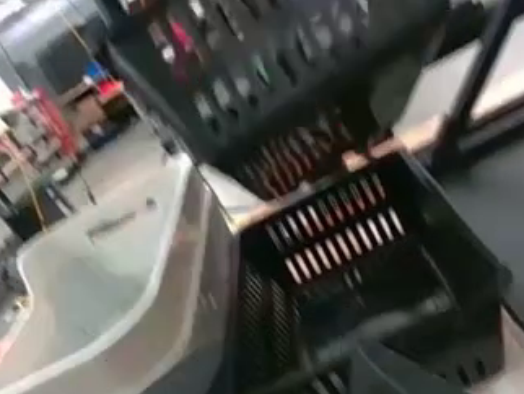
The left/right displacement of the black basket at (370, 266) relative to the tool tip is 0.068 metres to the right.
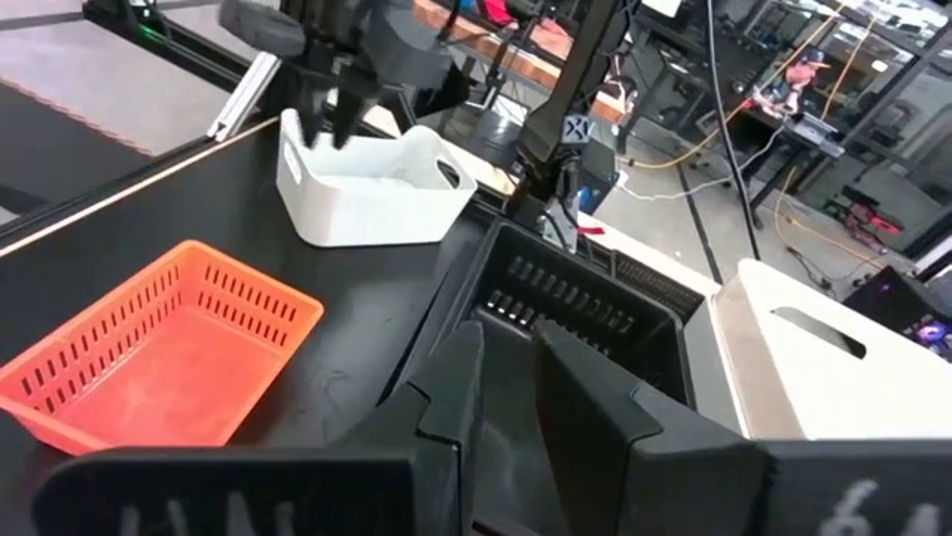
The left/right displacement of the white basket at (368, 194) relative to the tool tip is 0.113 metres to the left.
